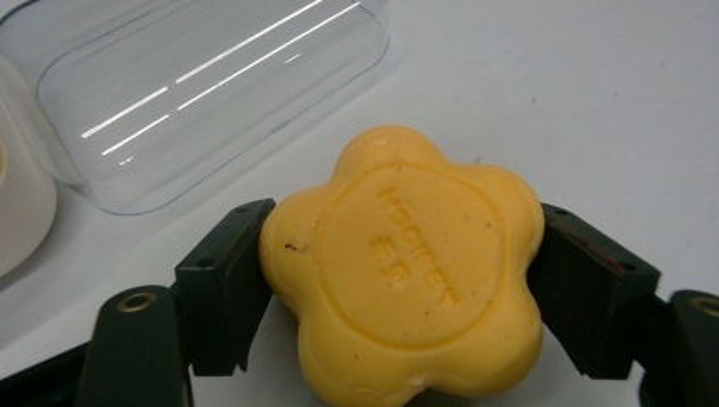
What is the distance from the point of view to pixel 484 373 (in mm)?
73

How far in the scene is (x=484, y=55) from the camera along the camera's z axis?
21.4cm

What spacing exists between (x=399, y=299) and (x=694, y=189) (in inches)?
7.30

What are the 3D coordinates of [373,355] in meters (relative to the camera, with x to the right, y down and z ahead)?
(0.003, 0.030, 0.073)

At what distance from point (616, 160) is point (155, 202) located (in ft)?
0.721

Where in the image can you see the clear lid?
[211,83]

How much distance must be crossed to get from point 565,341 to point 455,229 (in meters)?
0.041

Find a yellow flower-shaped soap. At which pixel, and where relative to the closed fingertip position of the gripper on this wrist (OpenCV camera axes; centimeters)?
[399, 272], offset (-0.1, 0.7, -3.8)

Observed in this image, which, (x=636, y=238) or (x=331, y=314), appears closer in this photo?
(x=331, y=314)

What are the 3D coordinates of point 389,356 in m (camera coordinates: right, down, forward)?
(0.006, 0.031, 0.073)

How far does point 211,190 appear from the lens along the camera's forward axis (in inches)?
6.81

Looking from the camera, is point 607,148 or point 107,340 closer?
point 107,340

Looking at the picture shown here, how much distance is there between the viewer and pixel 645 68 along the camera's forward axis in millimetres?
209

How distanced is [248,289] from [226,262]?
12 millimetres

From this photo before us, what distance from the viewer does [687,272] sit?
6.21 inches

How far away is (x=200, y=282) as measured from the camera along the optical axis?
71 millimetres

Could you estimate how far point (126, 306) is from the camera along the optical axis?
0.067 metres

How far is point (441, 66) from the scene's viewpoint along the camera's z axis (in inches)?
8.27
